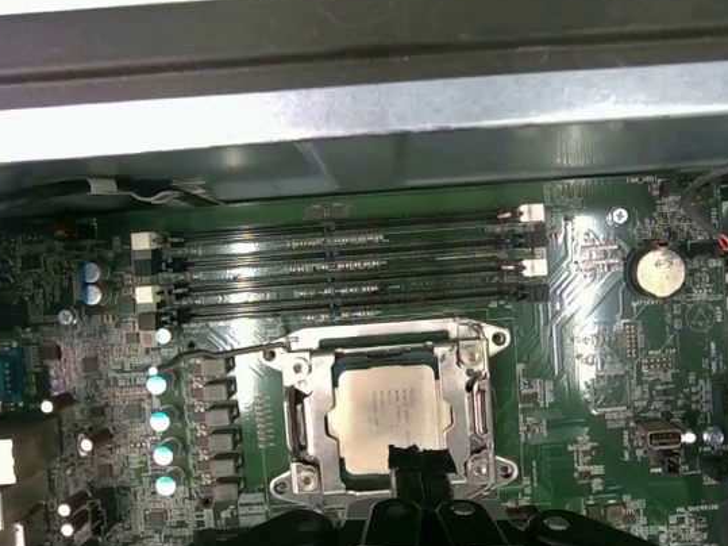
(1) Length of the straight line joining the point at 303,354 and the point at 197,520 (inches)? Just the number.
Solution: 3.4
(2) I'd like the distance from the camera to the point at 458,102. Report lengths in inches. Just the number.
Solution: 2.7
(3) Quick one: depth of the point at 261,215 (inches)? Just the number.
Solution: 8.7
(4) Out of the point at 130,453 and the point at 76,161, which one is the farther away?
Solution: point at 130,453
